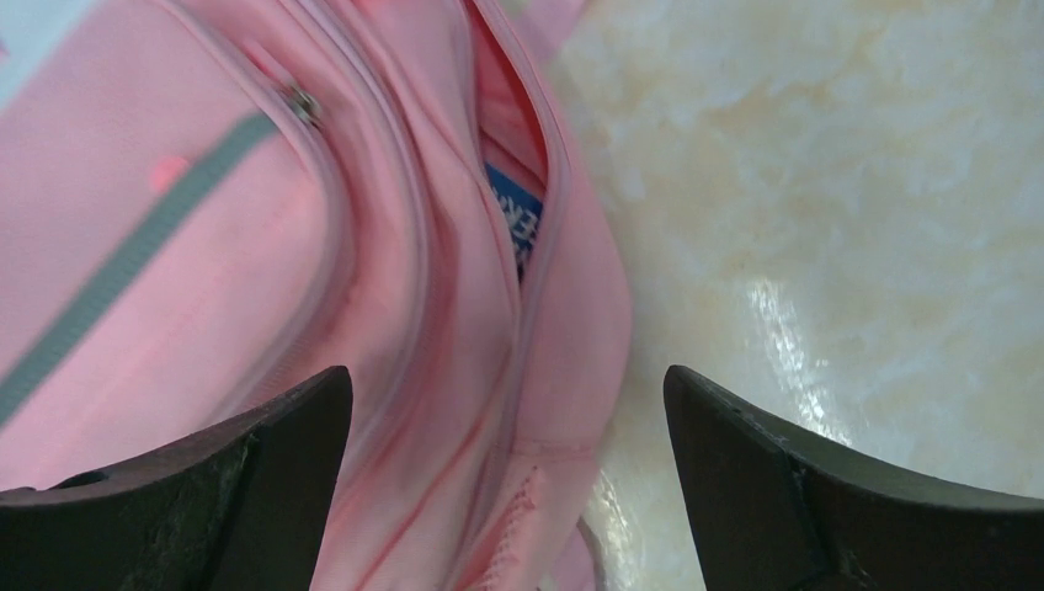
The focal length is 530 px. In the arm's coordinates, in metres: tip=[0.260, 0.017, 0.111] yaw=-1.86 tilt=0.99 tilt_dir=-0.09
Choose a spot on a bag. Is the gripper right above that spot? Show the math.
Bag: pixel (277, 154)
Going straight down, the gripper lands at: (550, 366)
Offset right in the picture ≈ -0.072 m
Offset up in the picture ≈ 0.065 m
Picture right, in the arm's axes = (cos(yaw), sin(yaw)) = (cos(-1.86), sin(-1.86)) = (-0.285, -0.958)
Picture up, in the arm's axes = (-sin(yaw), cos(yaw)) = (0.958, -0.285)
Move = offset right × picture right + offset up × picture up = -0.072 × (-0.285, -0.958) + 0.065 × (0.958, -0.285) = (0.083, 0.050) m
New position = tip + move = (0.260, 0.017) + (0.083, 0.050) = (0.343, 0.067) m
Distance to move = √(0.083² + 0.050²) = 0.097 m
Lined up (within 0.02 m)? 0.097 ≥ 0.02, so no
